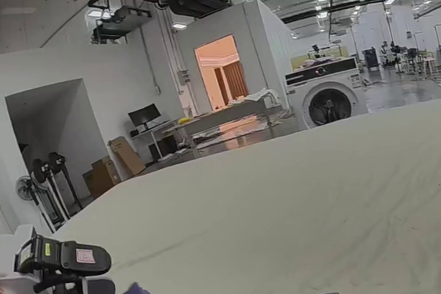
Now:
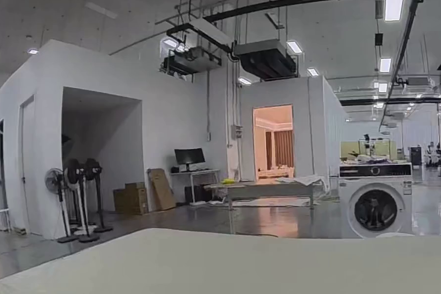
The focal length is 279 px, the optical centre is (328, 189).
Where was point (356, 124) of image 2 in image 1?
[303, 39]
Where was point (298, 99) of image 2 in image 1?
[237, 27]
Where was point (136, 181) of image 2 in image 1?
[100, 157]
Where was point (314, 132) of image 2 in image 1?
[261, 55]
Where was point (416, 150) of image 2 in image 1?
[370, 53]
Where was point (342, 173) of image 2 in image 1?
[289, 81]
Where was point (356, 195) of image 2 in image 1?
[307, 98]
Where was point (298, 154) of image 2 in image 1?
[250, 80]
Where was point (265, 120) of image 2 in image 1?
[209, 58]
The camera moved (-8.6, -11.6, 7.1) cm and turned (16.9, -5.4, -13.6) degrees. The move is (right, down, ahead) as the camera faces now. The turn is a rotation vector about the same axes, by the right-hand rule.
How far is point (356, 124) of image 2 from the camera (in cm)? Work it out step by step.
Same point in image 1: (303, 39)
Lens distortion: too large to triangulate
Depth ≈ 852.1 cm
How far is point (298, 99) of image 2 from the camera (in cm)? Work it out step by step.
Same point in image 1: (237, 27)
Lens distortion: too large to triangulate
Depth ≈ 715.7 cm
